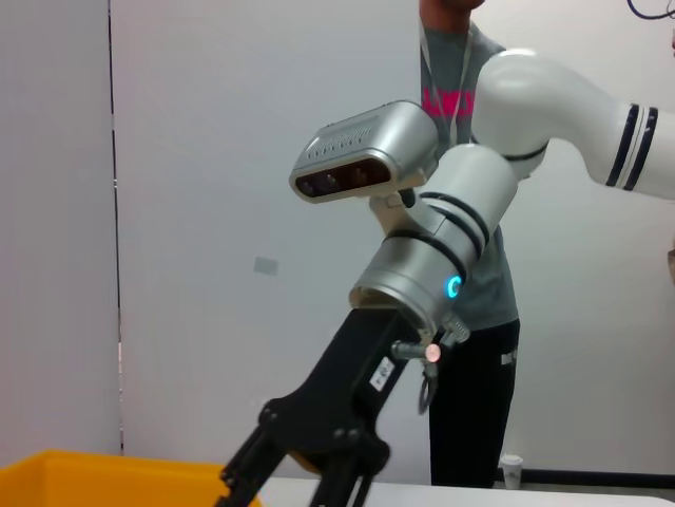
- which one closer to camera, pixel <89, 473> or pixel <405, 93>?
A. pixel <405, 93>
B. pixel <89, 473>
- B.
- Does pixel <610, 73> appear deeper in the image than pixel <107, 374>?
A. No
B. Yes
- B.
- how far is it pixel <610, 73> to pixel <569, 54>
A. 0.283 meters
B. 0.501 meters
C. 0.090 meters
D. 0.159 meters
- D.
